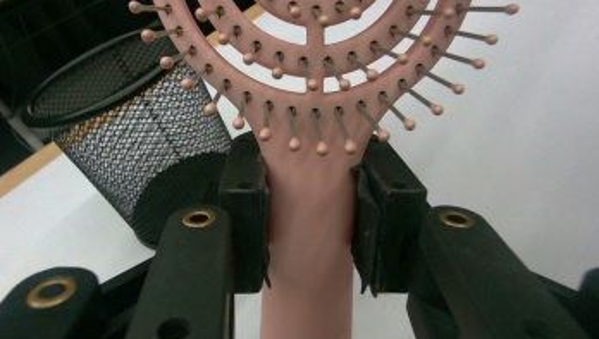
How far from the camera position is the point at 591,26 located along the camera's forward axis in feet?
0.895

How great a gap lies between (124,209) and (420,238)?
17.6 centimetres

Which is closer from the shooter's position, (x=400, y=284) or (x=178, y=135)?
(x=400, y=284)

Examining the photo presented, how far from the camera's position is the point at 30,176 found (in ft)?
1.211

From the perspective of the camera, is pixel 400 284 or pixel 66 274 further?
pixel 400 284

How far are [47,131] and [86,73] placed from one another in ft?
0.201

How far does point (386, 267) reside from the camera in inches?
3.27

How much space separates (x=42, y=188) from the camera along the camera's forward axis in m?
0.314

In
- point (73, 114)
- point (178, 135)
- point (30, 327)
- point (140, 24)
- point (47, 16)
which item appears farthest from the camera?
point (140, 24)

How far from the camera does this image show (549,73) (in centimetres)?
24.6

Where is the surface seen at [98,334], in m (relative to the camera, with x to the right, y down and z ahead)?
(-0.033, 0.027, 0.059)

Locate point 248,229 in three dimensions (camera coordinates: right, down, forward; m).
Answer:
(-0.011, 0.013, 0.079)

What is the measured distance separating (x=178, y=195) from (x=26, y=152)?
61.25 inches

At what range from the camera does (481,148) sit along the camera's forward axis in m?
0.213

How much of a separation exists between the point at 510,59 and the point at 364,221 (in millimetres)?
241

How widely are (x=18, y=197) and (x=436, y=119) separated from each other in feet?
1.135

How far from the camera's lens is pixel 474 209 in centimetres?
18.5

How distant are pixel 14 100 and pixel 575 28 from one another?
166.9 cm

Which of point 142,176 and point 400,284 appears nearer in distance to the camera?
point 400,284

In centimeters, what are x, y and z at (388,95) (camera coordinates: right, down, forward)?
(2.1, -1.7, 8.9)

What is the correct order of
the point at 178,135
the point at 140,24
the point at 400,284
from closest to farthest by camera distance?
1. the point at 400,284
2. the point at 178,135
3. the point at 140,24

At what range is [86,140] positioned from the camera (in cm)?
16.5

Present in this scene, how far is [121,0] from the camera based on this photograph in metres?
1.579
